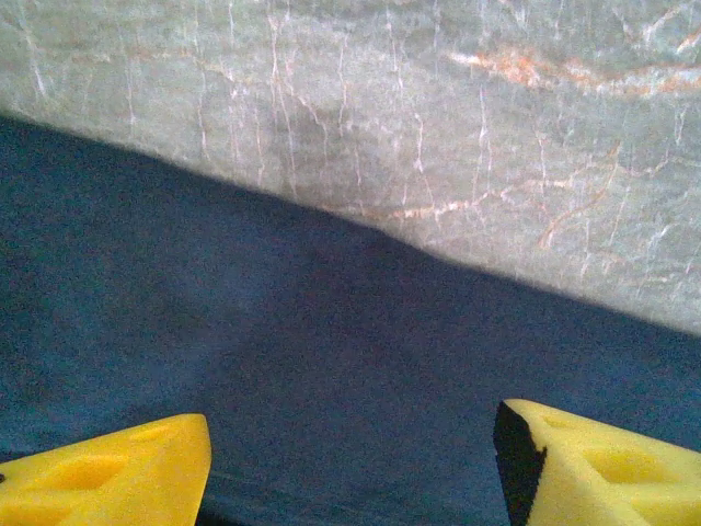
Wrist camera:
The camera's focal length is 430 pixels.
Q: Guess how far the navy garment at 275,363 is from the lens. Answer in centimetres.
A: 16.5 centimeters
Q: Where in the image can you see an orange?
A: The camera can't see the orange from here.
